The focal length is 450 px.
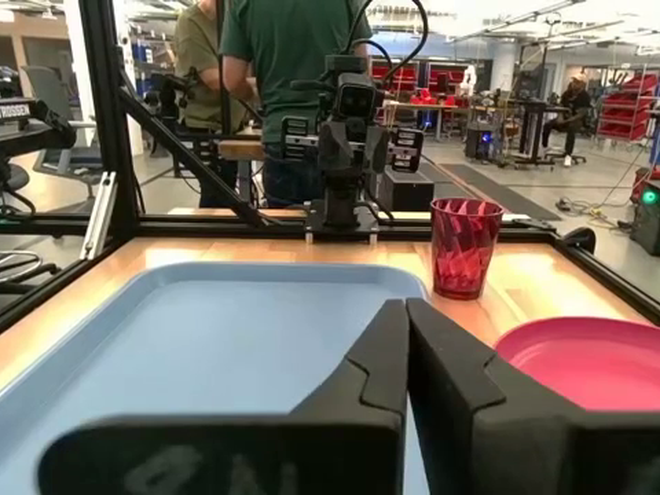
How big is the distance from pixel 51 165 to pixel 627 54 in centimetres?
597.3

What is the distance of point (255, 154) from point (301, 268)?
1.423 metres

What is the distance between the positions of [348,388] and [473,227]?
480mm

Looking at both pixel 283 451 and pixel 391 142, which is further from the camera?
pixel 391 142

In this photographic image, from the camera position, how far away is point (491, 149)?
5.249 metres

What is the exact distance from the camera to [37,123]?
915mm

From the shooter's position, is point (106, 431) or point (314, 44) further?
point (314, 44)

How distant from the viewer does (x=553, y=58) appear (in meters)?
5.222

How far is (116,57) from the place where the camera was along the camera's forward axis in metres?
0.687

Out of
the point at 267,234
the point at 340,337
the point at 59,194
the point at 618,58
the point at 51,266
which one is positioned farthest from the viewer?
the point at 618,58

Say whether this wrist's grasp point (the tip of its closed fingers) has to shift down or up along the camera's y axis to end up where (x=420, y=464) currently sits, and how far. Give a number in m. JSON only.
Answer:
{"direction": "down", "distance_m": 0.124}

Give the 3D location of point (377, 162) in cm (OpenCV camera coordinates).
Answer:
(6.0, -10.5, 54.9)

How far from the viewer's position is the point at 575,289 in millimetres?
578

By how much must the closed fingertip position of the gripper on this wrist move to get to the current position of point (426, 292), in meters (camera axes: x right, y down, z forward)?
(0.097, 0.035, 0.413)

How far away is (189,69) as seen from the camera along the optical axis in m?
2.016

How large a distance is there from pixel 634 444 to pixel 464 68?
19.682 feet

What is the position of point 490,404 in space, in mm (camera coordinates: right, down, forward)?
(22, 21, 59)

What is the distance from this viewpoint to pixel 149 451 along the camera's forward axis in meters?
0.034

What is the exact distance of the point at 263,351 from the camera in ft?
1.416

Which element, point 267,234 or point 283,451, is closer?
point 283,451

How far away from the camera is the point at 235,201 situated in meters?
0.756

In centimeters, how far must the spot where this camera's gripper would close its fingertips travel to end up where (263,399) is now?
29.0

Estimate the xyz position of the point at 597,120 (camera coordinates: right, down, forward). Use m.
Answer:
(3.333, -1.586, 5.246)

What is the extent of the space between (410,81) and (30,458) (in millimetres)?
5721

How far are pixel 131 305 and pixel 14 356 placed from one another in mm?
112

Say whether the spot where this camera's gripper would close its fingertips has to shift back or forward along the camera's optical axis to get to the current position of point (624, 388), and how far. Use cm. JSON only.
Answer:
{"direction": "forward", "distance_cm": 25.3}

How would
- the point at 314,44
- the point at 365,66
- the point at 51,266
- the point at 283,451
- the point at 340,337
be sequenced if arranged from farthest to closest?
the point at 51,266
the point at 314,44
the point at 365,66
the point at 340,337
the point at 283,451
